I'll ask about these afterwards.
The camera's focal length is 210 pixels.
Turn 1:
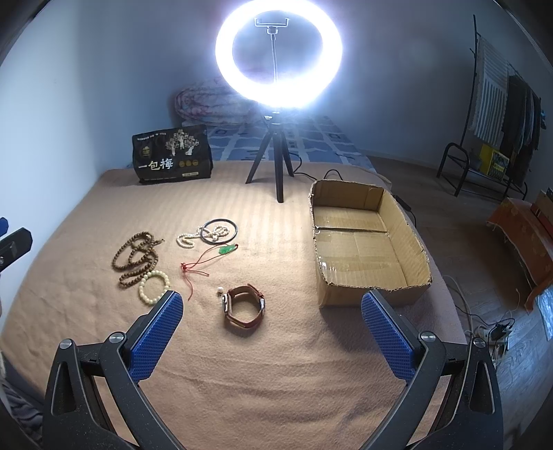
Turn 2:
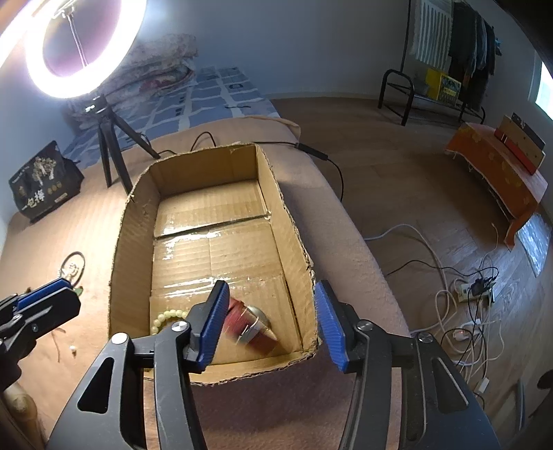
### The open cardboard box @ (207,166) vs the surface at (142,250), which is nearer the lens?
surface at (142,250)

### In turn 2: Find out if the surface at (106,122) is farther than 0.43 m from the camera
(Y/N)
N.

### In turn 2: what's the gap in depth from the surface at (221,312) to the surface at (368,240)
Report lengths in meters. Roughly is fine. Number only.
0.54

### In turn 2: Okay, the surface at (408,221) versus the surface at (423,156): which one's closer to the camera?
surface at (408,221)

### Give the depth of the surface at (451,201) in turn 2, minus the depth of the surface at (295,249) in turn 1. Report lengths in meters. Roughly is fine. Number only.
0.37

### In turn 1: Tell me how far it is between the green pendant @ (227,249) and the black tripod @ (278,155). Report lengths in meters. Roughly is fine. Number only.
0.24

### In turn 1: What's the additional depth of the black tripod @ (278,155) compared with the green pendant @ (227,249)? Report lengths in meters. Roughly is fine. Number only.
0.10

